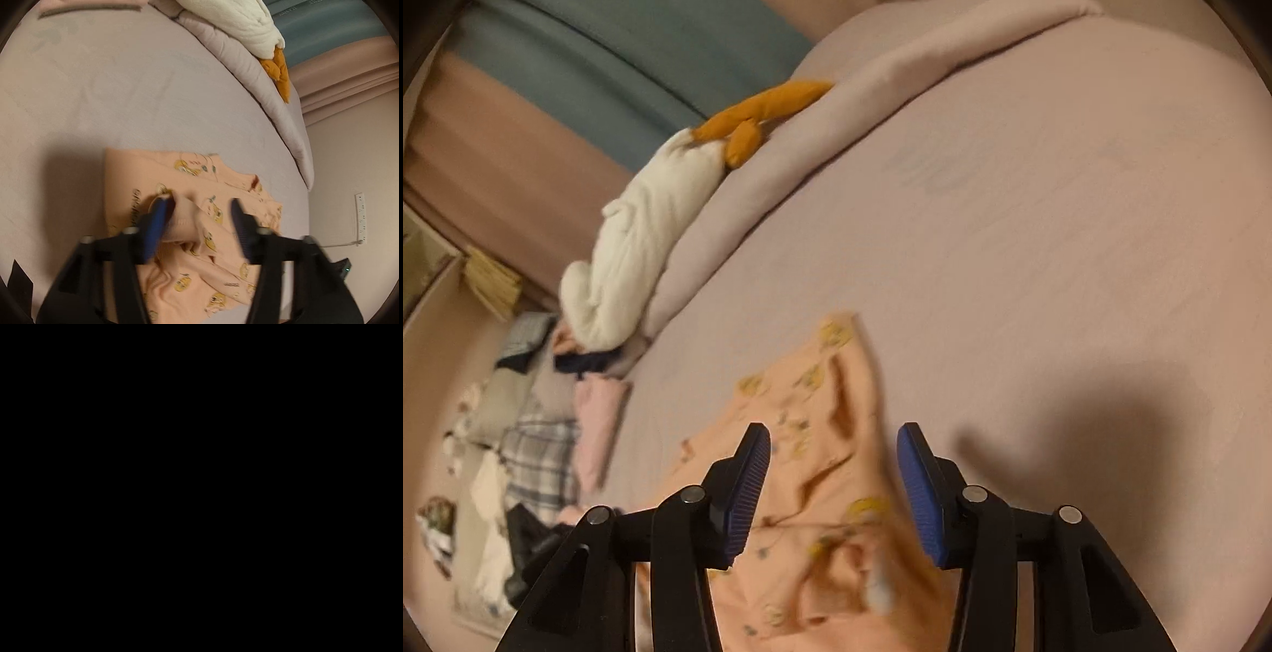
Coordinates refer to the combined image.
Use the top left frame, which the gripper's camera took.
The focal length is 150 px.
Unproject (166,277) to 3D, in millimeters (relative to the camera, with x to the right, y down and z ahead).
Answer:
(-35, 121, 128)

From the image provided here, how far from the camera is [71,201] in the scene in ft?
0.318

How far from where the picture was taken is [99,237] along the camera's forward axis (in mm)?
106

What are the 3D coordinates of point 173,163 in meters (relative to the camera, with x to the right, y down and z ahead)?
(-0.031, 0.000, 0.178)

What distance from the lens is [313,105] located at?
1.102 meters

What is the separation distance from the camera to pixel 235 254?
18.6 centimetres

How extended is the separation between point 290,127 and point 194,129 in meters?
0.467

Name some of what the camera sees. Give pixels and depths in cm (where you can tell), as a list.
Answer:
- power strip [361,217]
- rolled pink duvet [262,82]: 40.6 cm
- pale pink bed sheet [112,87]: 14.9 cm

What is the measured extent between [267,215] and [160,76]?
34.2 cm

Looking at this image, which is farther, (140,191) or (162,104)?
(162,104)

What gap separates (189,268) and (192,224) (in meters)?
0.068

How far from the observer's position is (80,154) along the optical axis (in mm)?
113

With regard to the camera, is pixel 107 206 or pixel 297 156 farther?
pixel 297 156

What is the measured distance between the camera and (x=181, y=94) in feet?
0.748

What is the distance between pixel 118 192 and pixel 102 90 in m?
0.121

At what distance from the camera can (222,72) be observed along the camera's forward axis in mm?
362

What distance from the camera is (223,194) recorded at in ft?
0.730

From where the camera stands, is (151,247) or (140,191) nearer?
(151,247)
